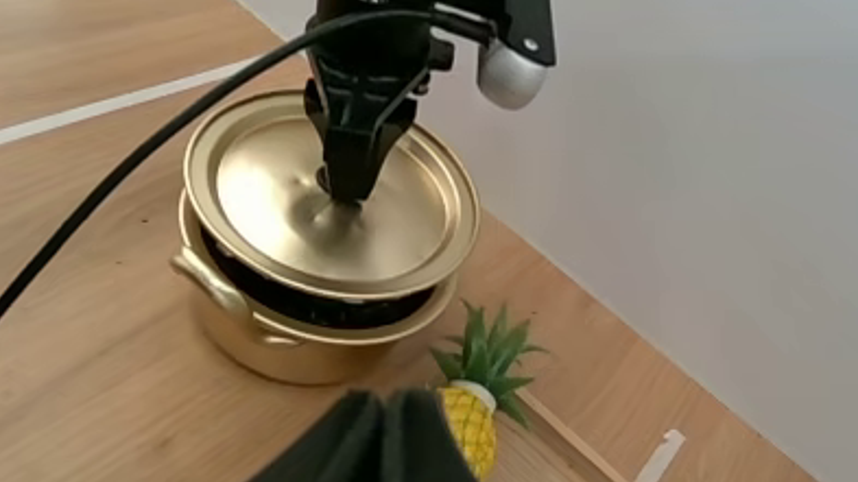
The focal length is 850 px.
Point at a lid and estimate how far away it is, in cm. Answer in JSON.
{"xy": [389, 245], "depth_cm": 47.2}
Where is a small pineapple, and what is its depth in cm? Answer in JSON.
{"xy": [477, 391], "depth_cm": 46.5}
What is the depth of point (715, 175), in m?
0.569
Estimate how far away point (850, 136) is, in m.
0.512
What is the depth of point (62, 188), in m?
0.535
